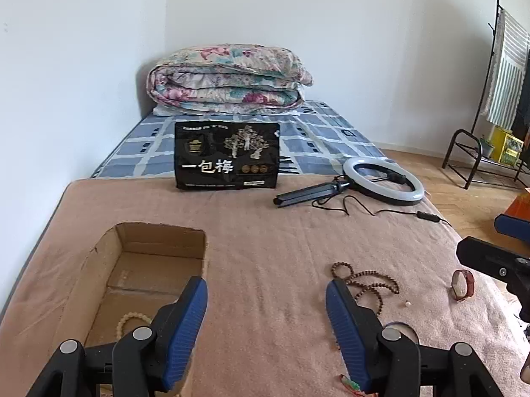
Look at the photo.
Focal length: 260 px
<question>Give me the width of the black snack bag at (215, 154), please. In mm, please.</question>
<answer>Approximately 148 mm</answer>
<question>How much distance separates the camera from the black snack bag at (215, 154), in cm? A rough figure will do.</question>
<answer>Approximately 55 cm</answer>
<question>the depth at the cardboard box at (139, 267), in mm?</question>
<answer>Approximately 383 mm</answer>
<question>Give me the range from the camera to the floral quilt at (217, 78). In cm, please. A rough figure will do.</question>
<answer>Approximately 102 cm</answer>
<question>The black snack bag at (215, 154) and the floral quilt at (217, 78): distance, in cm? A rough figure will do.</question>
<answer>Approximately 67 cm</answer>
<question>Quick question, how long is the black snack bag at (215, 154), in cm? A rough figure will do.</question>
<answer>Approximately 23 cm</answer>
